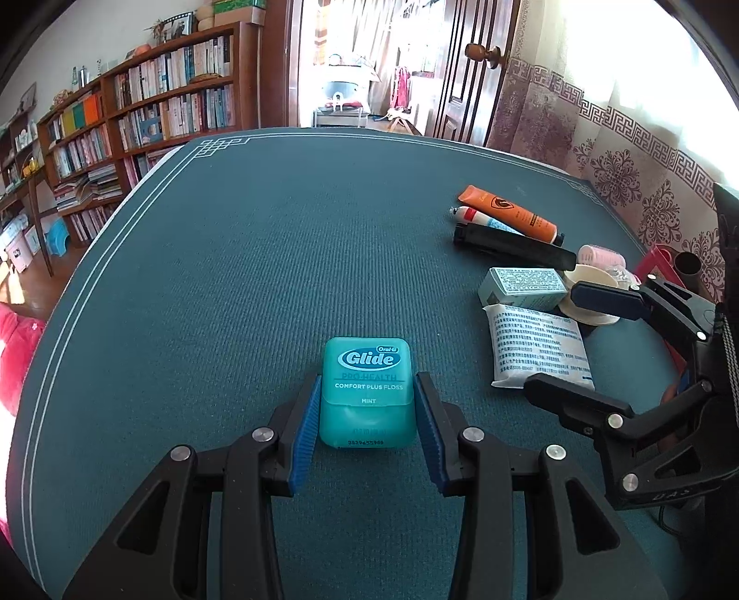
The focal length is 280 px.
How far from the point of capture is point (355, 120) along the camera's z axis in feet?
9.045

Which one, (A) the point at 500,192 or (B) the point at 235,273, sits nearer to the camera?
(B) the point at 235,273

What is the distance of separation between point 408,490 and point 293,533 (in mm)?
54

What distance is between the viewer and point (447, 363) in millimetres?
148

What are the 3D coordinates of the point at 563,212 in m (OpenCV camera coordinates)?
(0.270, -0.132, 0.302)

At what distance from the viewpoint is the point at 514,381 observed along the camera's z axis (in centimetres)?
13.1

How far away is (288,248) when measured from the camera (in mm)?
193

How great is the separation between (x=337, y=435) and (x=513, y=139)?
0.667 metres

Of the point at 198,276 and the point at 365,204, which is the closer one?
the point at 198,276

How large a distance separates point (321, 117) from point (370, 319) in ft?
10.841

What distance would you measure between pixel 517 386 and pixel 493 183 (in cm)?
28.2

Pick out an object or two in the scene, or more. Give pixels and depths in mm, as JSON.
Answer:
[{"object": "teal Glide floss box", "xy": [367, 393], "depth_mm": 110}]

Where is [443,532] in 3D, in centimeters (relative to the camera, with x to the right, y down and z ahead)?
(3.4, 9.8, 9.2)

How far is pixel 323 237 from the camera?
20.4cm

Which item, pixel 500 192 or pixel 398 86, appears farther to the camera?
pixel 398 86

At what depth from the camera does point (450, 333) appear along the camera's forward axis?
16.1 centimetres

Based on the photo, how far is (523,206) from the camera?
28.5 cm

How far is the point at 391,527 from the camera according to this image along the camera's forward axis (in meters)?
0.093
